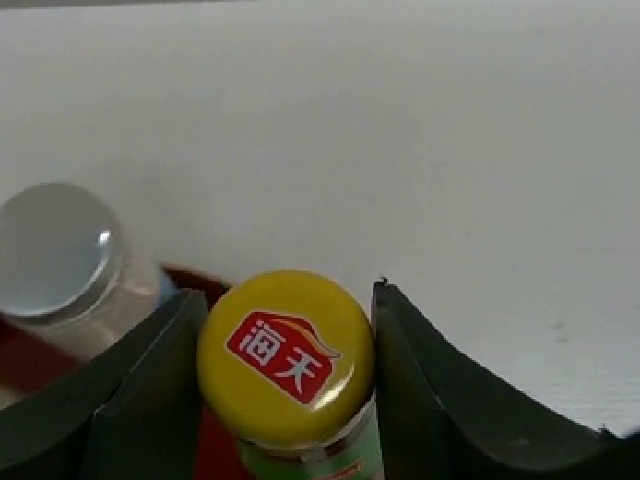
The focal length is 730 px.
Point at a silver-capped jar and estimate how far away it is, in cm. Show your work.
Position in the image: (61, 274)
Edge pixels: (4, 318), (118, 224)
Size in the image = √((118 - 4)² + (318 - 224)²) = 148 px
Actual size ≈ 5.5 cm
Distance = focal length × actual size / size in the image = 730 × 5.5 / 148 = 27.1 cm
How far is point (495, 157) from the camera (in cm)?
44.9
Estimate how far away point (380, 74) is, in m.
0.487
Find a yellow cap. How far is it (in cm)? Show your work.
Position in the image: (286, 351)
Edge pixels: (285, 270), (285, 447)
Size in the image = 447 - 270 = 177 px
Actual size ≈ 3.0 cm
Distance = focal length × actual size / size in the image = 730 × 3.0 / 177 = 12.4 cm
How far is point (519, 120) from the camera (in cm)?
45.9
